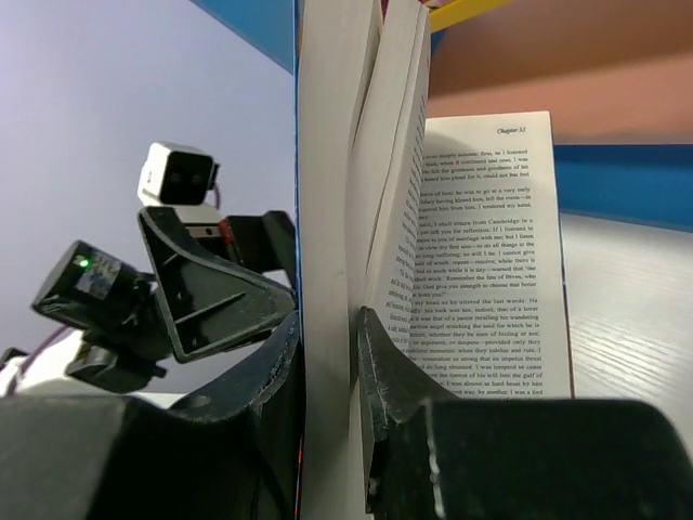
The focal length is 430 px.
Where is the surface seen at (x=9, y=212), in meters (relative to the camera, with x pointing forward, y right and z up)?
(0.640, -0.514, 0.076)

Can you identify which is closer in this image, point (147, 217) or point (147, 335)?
point (147, 217)

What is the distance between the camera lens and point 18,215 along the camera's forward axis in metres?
0.646

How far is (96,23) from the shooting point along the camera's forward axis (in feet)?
2.051

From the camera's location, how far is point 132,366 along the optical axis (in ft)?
1.190

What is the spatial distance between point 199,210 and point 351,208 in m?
0.214

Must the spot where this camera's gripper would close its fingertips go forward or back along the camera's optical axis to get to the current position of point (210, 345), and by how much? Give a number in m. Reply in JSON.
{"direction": "forward", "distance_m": 0.094}

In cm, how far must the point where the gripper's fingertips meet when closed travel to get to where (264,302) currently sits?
9.3

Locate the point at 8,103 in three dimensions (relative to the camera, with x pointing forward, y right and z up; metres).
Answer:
(0.604, -0.487, 0.228)

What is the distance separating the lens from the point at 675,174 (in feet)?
1.185

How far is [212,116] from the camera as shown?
72.3 centimetres

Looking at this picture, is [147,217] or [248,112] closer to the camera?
[147,217]

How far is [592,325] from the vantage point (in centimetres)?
37.3

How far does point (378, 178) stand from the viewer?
15.6 centimetres

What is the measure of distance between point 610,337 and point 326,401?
0.325m

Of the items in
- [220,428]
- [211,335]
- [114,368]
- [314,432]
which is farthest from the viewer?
[114,368]

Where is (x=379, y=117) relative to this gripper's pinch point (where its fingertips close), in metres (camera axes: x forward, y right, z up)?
(0.005, 0.016, 0.072)

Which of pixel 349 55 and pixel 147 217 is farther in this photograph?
pixel 147 217

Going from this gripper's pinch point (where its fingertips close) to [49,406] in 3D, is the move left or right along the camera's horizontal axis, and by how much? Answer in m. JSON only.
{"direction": "left", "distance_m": 0.019}

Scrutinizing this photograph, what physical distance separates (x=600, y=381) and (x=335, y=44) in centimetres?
34.6

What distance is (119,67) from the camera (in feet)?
2.135

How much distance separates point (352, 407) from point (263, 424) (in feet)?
0.188

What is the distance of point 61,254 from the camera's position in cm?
67.8

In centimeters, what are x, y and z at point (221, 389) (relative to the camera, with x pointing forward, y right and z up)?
(8.0, -2.4, -2.4)

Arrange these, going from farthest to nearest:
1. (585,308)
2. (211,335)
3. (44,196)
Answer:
1. (44,196)
2. (585,308)
3. (211,335)

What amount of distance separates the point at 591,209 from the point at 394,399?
42.0cm

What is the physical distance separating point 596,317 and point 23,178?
2.540ft
